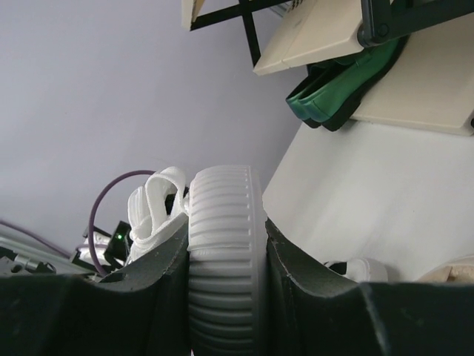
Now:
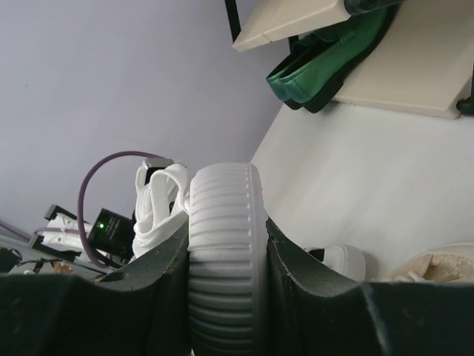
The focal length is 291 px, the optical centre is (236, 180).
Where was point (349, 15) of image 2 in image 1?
[362, 47]
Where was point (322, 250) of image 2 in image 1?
[344, 263]
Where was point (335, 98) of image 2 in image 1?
[353, 116]
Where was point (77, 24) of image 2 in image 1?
[111, 56]
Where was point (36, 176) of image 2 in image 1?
[72, 194]
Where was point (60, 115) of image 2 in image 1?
[94, 138]
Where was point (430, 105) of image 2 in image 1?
[445, 123]
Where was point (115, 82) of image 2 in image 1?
[144, 107]
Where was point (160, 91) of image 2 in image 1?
[185, 114]
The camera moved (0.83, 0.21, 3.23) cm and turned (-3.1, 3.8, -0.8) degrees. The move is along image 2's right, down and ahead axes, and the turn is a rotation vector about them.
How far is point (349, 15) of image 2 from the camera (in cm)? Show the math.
In image 1: (362, 47)
Lens distortion: small
Corrected for the turn = (362, 47) rotated by (3.1, -3.8, 0.8) degrees = (345, 33)
Parallax in y = 33 - 15 = 18 px
Pixels from centre = 33 - 180 = -147 px
Depth = (focal length · move down - pixels from centre · move ahead) / parallax = (291 · 0.21 - (-147) · 3.23) / 18 = (61.11 - (-474.81)) / 18 = 535.92 / 18 = 29.8 cm
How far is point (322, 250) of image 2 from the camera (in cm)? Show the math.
In image 1: (344, 263)
Lens distortion: small
Corrected for the turn = (344, 263) rotated by (3.1, -3.8, 0.8) degrees = (320, 246)
Parallax in y = 246 - 250 = -4 px, too small to triangulate
Depth by eye ≈ 42.0 cm
